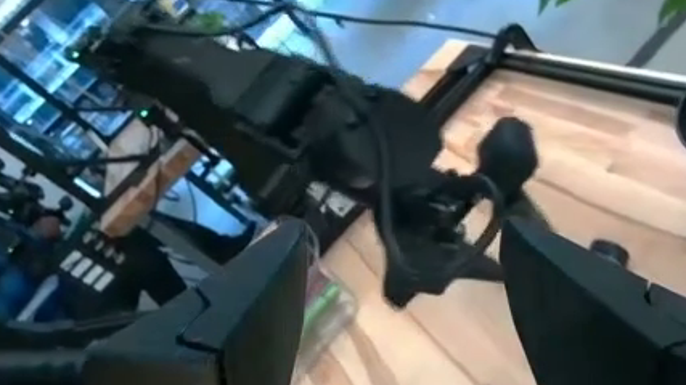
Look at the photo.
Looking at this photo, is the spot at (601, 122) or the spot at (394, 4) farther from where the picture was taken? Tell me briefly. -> The spot at (394, 4), I'd say.
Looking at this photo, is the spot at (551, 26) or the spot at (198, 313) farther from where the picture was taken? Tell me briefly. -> The spot at (551, 26), I'd say.
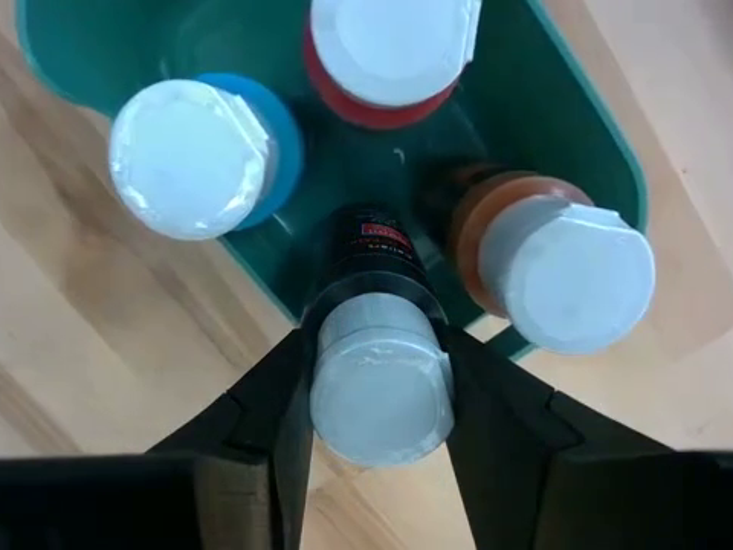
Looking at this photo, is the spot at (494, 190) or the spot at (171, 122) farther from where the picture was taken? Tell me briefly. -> The spot at (494, 190), I'd say.
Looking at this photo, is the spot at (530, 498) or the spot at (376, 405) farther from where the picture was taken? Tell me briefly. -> The spot at (376, 405), I'd say.
